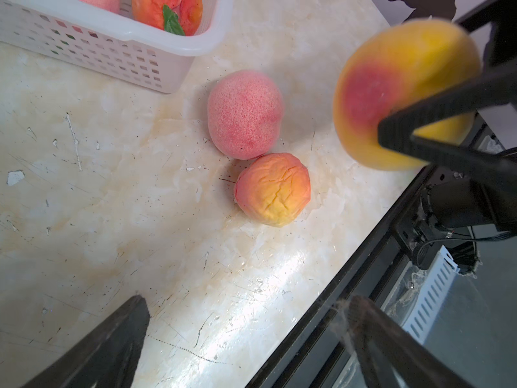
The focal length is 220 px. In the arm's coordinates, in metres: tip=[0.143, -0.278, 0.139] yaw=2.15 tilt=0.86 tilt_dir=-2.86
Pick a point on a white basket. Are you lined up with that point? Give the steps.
White basket: at (35, 22)
Spot straight below the gripper: (202, 287)
Error right in the image ≈ -0.145 m
Error up in the image ≈ 0.176 m
Image right, in the arm's axes = (cos(yaw), sin(yaw)) = (cos(2.15), sin(2.15)) = (-0.547, 0.837)
Image up, in the arm's axes = (-sin(yaw), cos(yaw)) = (-0.837, -0.547)
Move = error right × image right + error up × image up = -0.145 × (-0.547, 0.837) + 0.176 × (-0.837, -0.547) = (-0.068, -0.218) m
Goal = tip + move = (0.143, -0.278) + (-0.068, -0.218) = (0.075, -0.496) m
Distance to move = √((-0.068)² + (-0.218)²) = 0.228 m
Lined up (within 0.02 m)? 0.228 ≥ 0.02, so no
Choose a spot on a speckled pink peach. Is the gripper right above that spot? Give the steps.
Speckled pink peach: at (246, 104)
Spot straight below the gripper: (202, 287)
Error right in the image ≈ 0.017 m
Error up in the image ≈ 0.142 m
Image right, in the arm's axes = (cos(yaw), sin(yaw)) = (cos(2.15), sin(2.15)) = (-0.547, 0.837)
Image up, in the arm's axes = (-sin(yaw), cos(yaw)) = (-0.837, -0.547)
Move = error right × image right + error up × image up = 0.017 × (-0.547, 0.837) + 0.142 × (-0.837, -0.547) = (-0.128, -0.063) m
Goal = tip + move = (0.143, -0.278) + (-0.128, -0.063) = (0.015, -0.341) m
Distance to move = √((-0.128)² + (-0.063)²) = 0.143 m
Lined up (within 0.02 m)? 0.143 ≥ 0.02, so no
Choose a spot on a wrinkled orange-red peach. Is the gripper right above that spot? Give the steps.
Wrinkled orange-red peach: at (272, 188)
Spot straight below the gripper: (202, 287)
Error right in the image ≈ 0.046 m
Error up in the image ≈ 0.078 m
Image right, in the arm's axes = (cos(yaw), sin(yaw)) = (cos(2.15), sin(2.15)) = (-0.547, 0.837)
Image up, in the arm's axes = (-sin(yaw), cos(yaw)) = (-0.837, -0.547)
Move = error right × image right + error up × image up = 0.046 × (-0.547, 0.837) + 0.078 × (-0.837, -0.547) = (-0.090, -0.004) m
Goal = tip + move = (0.143, -0.278) + (-0.090, -0.004) = (0.053, -0.282) m
Distance to move = √((-0.090)² + (-0.004)²) = 0.090 m
Lined up (within 0.02 m)? 0.090 ≥ 0.02, so no
